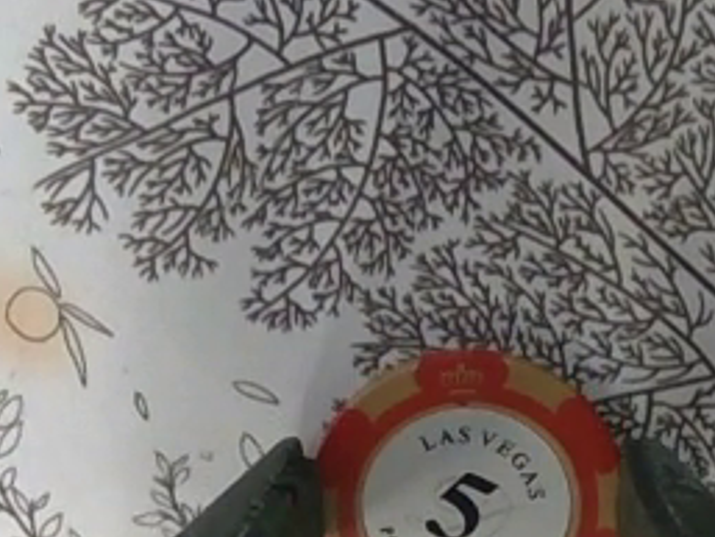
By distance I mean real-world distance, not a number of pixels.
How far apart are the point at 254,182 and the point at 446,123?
2.4 cm

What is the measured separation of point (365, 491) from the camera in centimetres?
15.0

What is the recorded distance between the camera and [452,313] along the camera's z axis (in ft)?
0.481

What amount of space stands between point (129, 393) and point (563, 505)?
0.183 ft

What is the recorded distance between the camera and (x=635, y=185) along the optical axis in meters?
0.142

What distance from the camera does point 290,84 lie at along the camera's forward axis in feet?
0.467

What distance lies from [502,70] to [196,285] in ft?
0.147

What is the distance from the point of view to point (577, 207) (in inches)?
5.61

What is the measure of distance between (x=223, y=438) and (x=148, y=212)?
0.029 m

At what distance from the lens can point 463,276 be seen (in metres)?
0.146

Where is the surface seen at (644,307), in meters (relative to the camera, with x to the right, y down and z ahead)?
(0.035, 0.005, 0.145)

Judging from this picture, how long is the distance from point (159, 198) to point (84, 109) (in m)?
0.013

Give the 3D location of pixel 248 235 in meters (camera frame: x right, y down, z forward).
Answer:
(-0.013, -0.004, 0.146)

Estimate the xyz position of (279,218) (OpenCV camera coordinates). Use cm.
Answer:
(-0.9, -0.6, 14.6)

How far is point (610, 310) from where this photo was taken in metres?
0.145

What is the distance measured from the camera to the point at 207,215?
0.146m

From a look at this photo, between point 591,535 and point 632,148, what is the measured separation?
4.9cm

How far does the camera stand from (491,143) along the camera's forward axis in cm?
14.2
